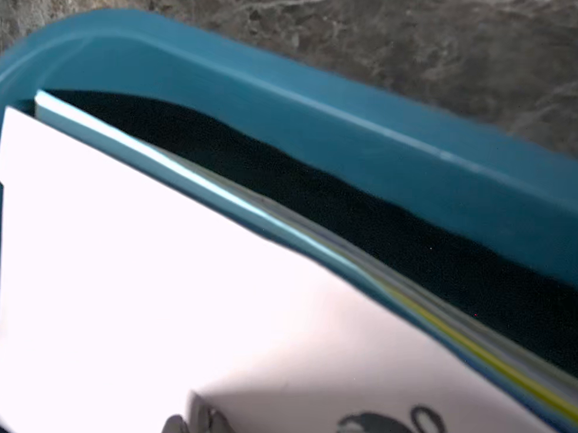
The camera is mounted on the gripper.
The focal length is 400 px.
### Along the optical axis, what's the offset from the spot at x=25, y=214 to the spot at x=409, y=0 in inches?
1.6in.

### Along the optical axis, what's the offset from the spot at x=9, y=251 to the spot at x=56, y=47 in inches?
-0.9in.

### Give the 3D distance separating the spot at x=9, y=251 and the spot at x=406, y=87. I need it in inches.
4.9in.

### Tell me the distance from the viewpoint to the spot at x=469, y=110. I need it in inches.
5.0in.

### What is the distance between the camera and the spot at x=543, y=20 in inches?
4.9in.

